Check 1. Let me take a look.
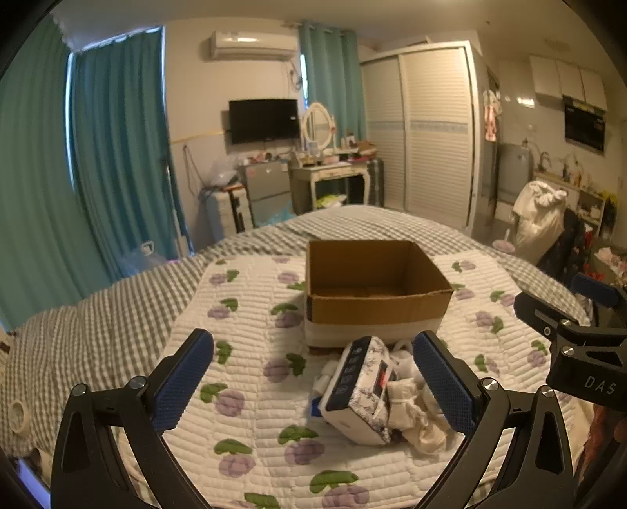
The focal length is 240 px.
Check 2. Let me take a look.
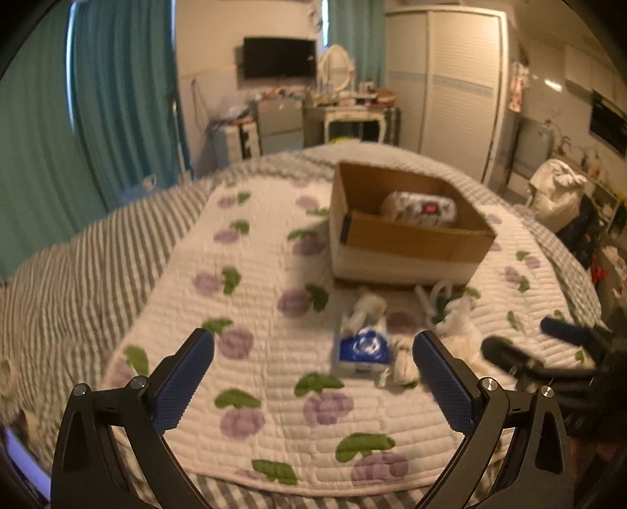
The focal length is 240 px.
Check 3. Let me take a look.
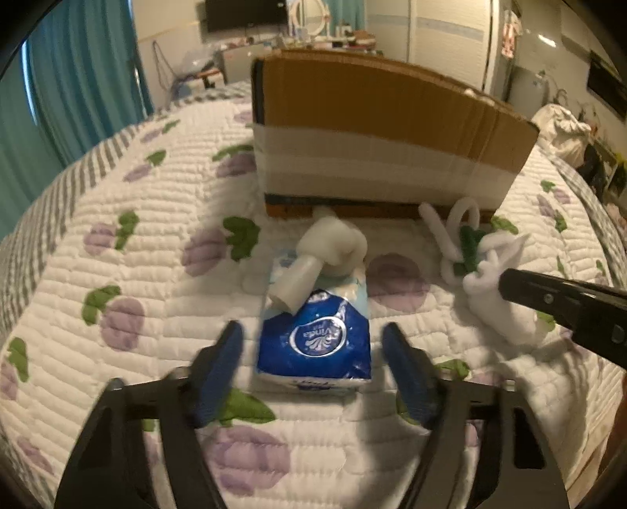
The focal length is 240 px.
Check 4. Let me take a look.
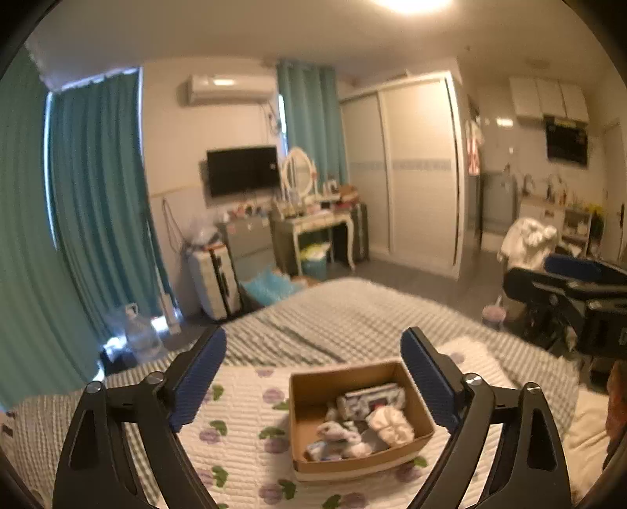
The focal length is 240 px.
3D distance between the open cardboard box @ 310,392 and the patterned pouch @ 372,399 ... 12.4 centimeters
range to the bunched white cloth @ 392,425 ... 30.7 centimeters
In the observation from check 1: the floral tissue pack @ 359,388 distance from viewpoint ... 21.4 centimeters
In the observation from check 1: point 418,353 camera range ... 10.0 centimeters
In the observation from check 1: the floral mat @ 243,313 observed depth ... 44.2 centimeters
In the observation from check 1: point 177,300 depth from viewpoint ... 46.1 centimeters
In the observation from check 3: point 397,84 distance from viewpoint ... 9.4 centimeters
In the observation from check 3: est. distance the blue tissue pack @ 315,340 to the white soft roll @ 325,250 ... 4.2 centimeters
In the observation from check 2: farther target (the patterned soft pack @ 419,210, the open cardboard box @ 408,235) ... The patterned soft pack
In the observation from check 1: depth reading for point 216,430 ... 25.9 centimeters
